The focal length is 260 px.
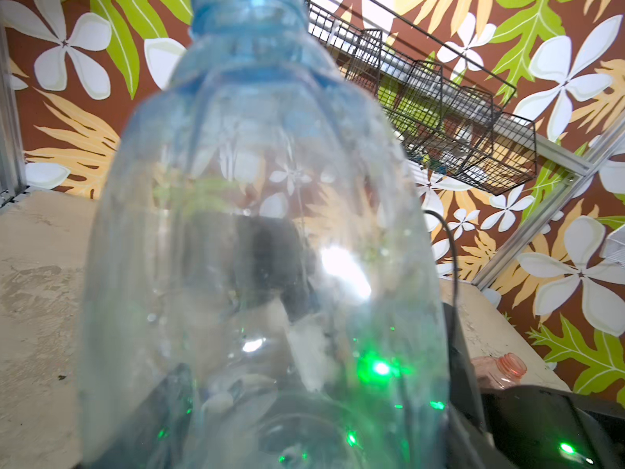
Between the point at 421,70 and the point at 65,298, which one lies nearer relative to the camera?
the point at 65,298

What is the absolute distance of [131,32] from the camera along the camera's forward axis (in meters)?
0.376

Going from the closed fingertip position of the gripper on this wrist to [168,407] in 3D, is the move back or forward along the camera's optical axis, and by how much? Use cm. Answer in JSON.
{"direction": "back", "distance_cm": 1.9}

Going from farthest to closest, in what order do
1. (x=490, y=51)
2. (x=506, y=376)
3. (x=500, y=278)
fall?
(x=500, y=278), (x=490, y=51), (x=506, y=376)

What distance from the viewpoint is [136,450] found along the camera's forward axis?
0.061m

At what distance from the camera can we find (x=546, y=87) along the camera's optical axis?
584 millimetres

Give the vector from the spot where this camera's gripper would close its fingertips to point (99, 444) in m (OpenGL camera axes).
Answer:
(-0.092, -0.042, -0.020)

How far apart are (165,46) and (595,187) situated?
100.7cm

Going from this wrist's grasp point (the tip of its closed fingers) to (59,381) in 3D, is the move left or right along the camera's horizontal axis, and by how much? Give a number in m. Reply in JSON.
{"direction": "left", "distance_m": 0.253}

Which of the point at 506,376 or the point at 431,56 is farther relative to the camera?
the point at 431,56

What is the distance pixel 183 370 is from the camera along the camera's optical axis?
0.097 metres

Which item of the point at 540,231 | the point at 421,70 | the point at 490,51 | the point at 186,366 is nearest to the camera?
the point at 186,366

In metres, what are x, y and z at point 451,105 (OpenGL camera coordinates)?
(0.264, 0.233, -0.525)

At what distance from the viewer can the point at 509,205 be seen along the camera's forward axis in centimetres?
76.2

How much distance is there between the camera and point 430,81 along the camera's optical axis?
48.8 cm

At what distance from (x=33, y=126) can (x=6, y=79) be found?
0.067 m

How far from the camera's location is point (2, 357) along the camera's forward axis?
245 mm

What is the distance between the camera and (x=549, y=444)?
0.155 metres

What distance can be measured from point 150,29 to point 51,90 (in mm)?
191

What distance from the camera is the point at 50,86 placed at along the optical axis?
388 millimetres

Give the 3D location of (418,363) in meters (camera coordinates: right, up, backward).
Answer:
(0.055, -0.063, -0.143)

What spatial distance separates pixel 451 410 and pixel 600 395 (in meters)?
0.872

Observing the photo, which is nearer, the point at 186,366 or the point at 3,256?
the point at 186,366

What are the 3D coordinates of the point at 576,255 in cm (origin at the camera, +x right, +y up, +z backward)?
(66.8, -5.1, -72.0)

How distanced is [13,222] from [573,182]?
1195mm

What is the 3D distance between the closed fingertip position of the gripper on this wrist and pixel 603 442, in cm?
18.2

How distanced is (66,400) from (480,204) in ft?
2.876
